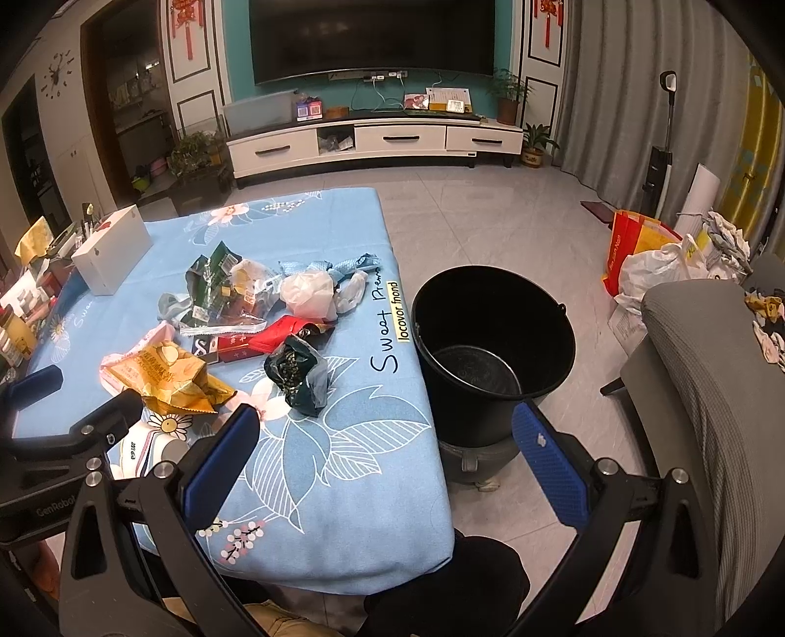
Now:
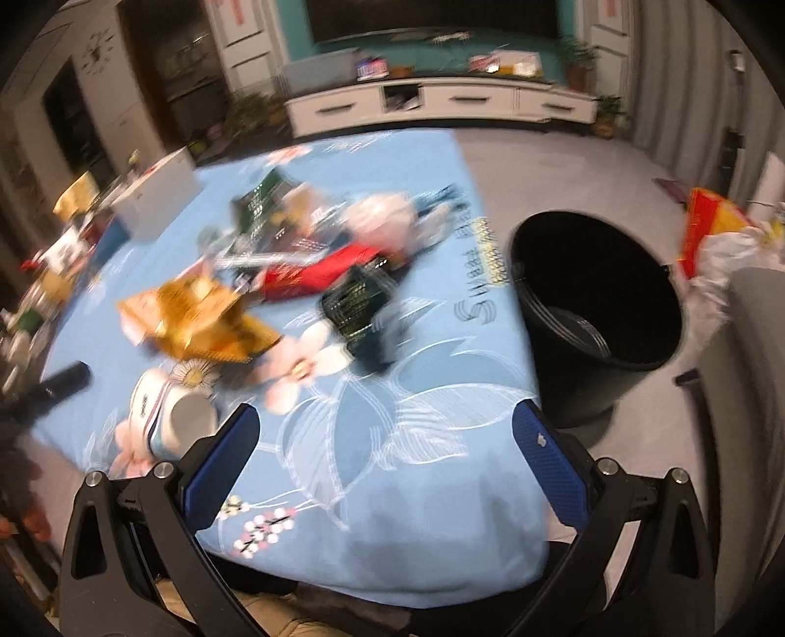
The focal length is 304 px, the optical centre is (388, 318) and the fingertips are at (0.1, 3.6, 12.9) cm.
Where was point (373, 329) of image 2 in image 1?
[306, 384]
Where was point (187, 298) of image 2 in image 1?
[161, 363]
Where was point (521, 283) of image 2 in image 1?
[419, 340]
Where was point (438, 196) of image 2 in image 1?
[357, 263]
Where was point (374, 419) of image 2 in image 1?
[313, 450]
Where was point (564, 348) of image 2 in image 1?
[453, 389]
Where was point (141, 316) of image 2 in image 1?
[127, 380]
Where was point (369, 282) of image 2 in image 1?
[300, 350]
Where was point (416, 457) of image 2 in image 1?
[347, 475]
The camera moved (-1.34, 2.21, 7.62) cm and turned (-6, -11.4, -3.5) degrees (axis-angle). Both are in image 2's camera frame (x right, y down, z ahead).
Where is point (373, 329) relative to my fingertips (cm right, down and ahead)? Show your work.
Match in image 1: (306, 384)
Lens distortion: too large to triangulate
Depth ≈ 19.8 cm
Right of the camera = (x - centre x) × depth / focal length = (373 - 388) × 19.8 / 304 = -1.0 cm
Down from the camera = (y - centre y) × depth / focal length = (329 - 318) × 19.8 / 304 = 0.7 cm
Offset = (right, down, depth) - fingertips = (-1.0, 0.7, 19.8) - (0.1, 3.6, 12.9) = (-1.1, -2.9, 6.9) cm
If I closed now, would that point be between the fingertips? no
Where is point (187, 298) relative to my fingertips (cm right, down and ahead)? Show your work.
Match in image 1: (161, 363)
Lens distortion: too large to triangulate
Depth ≈ 22.2 cm
Right of the camera ≈ -17.5 cm
Down from the camera ≈ -1.8 cm
Offset = (right, down, depth) - fingertips = (-17.5, -1.8, 22.2) - (0.1, 3.6, 12.9) = (-17.6, -5.4, 9.3) cm
If I closed now, would that point be between the fingertips? no
